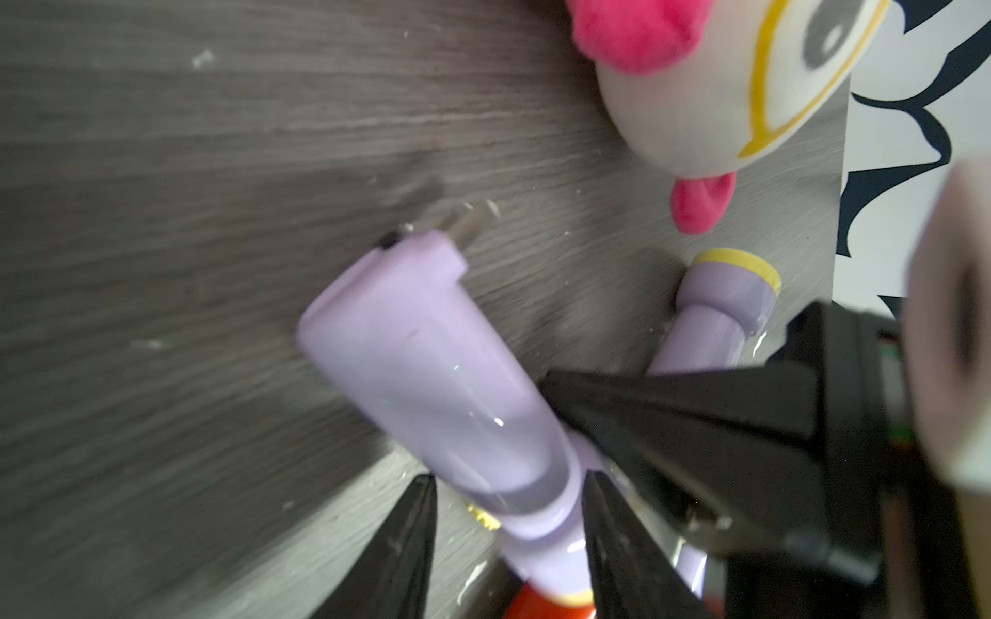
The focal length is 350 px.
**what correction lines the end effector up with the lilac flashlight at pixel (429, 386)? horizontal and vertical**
Left: 1.6 centimeters / up: 3.9 centimeters.

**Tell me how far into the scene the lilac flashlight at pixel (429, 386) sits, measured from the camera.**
7.4 centimeters.

